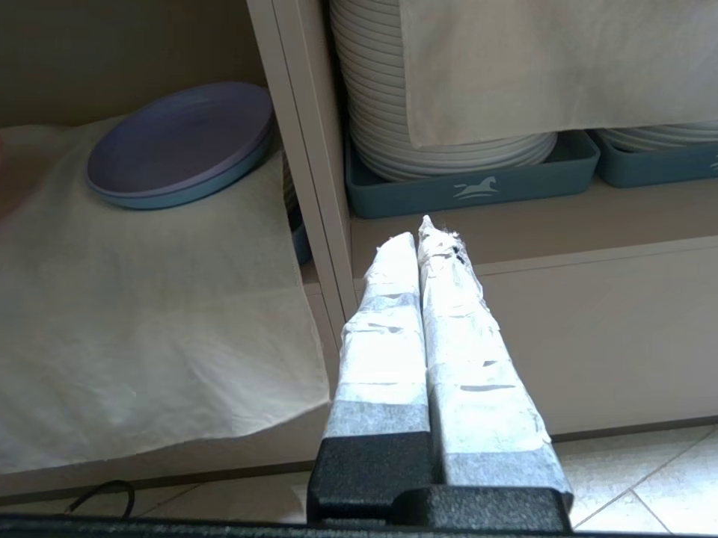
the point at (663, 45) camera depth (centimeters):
38
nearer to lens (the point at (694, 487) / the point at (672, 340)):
point at (672, 340)
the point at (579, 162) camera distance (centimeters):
46
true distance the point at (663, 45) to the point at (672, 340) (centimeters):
31
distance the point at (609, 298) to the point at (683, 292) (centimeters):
8
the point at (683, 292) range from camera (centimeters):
47
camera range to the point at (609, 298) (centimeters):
47
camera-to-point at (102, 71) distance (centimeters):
63
